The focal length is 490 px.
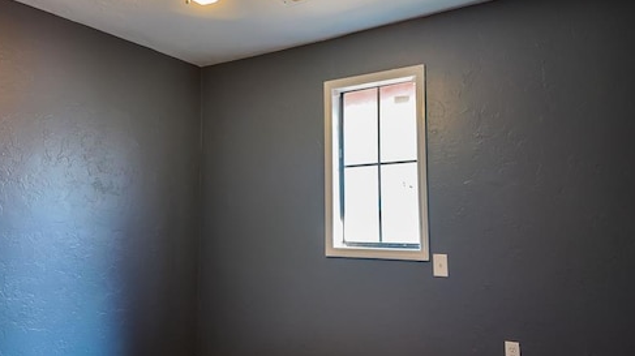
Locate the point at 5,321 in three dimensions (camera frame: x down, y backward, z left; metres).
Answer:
(0.77, -2.56, 1.68)

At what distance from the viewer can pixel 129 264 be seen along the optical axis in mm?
3271

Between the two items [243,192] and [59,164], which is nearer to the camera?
[59,164]

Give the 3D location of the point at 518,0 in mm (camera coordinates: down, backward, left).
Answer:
(-976, -2749, -1102)

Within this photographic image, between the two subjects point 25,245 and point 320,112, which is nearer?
point 25,245

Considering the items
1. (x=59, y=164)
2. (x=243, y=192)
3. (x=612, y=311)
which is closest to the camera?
(x=612, y=311)

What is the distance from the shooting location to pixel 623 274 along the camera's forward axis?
2.42 meters

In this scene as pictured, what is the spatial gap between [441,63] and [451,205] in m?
0.85

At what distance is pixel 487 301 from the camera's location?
2.71 metres

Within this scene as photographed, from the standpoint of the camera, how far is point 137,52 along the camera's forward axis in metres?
3.41

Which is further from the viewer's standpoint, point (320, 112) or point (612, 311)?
point (320, 112)

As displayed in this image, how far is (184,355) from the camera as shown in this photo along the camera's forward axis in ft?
11.9

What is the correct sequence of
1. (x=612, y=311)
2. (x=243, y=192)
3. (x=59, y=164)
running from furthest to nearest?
(x=243, y=192), (x=59, y=164), (x=612, y=311)

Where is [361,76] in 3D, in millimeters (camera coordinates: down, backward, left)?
(-663, -3204, -286)

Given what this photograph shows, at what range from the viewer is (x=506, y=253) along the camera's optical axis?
2.68 m

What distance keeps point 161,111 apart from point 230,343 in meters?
1.80

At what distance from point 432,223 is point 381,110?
2.70 ft

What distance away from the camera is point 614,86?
2.50 metres

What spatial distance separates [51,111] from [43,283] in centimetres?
101

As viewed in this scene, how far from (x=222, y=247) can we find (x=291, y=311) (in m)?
0.76

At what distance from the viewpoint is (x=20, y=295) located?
263cm

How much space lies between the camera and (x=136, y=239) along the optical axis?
3334mm

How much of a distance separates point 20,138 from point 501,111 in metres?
2.69
